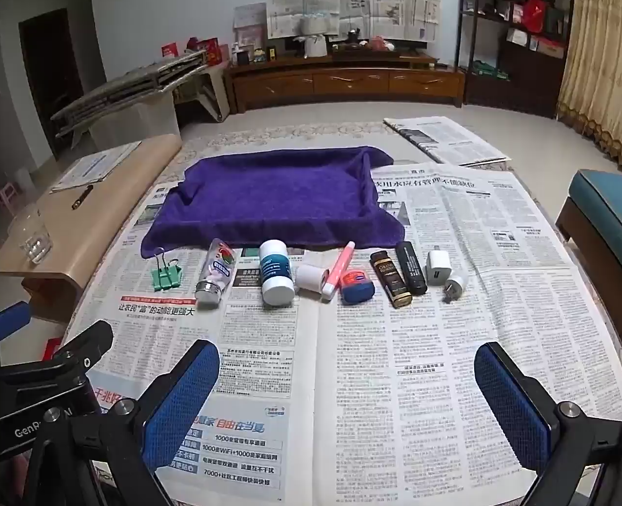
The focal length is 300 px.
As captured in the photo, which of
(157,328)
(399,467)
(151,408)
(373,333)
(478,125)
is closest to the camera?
(151,408)

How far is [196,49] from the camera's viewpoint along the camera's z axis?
5.964 feet

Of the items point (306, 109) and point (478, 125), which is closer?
point (478, 125)

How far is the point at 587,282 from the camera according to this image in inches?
11.28

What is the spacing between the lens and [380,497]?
0.587 feet

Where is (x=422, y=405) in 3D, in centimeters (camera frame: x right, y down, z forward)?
(9.8, 13.8, 23.3)

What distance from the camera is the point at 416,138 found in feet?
1.932

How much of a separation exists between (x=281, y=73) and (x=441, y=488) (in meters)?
2.300

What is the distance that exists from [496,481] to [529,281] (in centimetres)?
24.5

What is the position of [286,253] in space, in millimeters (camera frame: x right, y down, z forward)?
(-30, 1, 358)

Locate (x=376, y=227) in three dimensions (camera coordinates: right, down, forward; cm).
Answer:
(8.3, -3.3, 37.5)

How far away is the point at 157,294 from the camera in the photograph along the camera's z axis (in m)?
0.364

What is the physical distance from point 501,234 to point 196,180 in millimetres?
518

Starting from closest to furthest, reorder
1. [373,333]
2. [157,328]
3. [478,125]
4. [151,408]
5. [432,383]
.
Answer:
[151,408], [432,383], [373,333], [157,328], [478,125]

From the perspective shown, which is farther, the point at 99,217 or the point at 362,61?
the point at 362,61

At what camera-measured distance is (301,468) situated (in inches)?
8.15

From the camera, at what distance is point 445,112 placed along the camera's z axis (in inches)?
72.29

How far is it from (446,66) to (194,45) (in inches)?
79.56

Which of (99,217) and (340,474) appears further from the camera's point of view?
(99,217)

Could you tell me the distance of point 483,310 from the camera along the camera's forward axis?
0.961ft

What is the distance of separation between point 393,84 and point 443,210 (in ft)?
6.277

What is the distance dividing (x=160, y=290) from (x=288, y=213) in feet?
0.705

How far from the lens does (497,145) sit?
4.823 feet
